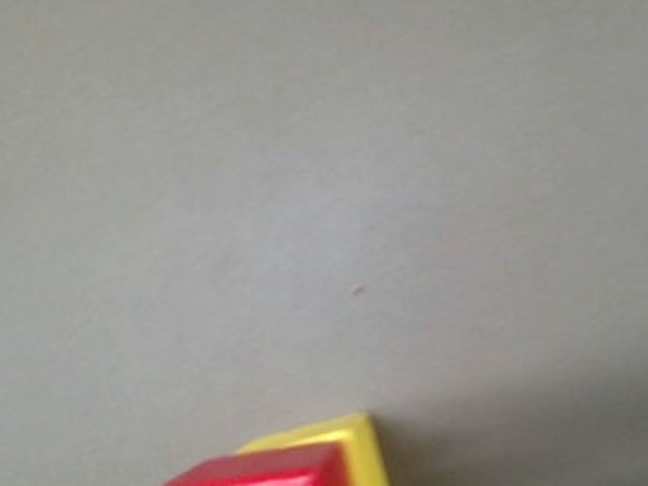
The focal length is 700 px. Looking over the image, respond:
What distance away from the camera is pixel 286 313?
0.288 m

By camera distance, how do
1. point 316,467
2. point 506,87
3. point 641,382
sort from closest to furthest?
point 316,467, point 641,382, point 506,87

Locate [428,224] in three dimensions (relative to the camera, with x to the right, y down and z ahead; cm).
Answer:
(4.2, -0.7, 28.3)

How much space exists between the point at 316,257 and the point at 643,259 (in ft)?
0.419

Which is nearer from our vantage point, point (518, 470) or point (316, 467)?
point (316, 467)

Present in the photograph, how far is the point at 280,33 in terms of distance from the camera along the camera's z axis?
30.2cm

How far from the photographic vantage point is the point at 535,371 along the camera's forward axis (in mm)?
269

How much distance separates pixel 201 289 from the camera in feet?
0.969

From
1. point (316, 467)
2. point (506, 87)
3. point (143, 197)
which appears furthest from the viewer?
point (143, 197)

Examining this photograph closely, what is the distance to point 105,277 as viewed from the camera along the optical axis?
0.996 ft

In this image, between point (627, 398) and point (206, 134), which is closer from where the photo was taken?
point (627, 398)

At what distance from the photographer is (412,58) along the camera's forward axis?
0.291m

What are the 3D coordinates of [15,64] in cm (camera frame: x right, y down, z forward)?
(-13.8, -7.9, 32.2)

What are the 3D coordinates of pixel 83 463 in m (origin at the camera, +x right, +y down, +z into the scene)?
(-0.105, 0.096, 0.296)

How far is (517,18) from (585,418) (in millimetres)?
160

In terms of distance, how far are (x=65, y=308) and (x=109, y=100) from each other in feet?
0.304

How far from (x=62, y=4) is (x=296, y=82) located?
4.49 inches

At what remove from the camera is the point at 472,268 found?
27.8 centimetres

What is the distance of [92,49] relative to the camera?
31.6 cm

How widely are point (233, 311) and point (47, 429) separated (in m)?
0.099

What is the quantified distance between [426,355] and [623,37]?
0.145m

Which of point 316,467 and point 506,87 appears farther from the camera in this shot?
point 506,87

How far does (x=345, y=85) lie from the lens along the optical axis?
0.295 metres
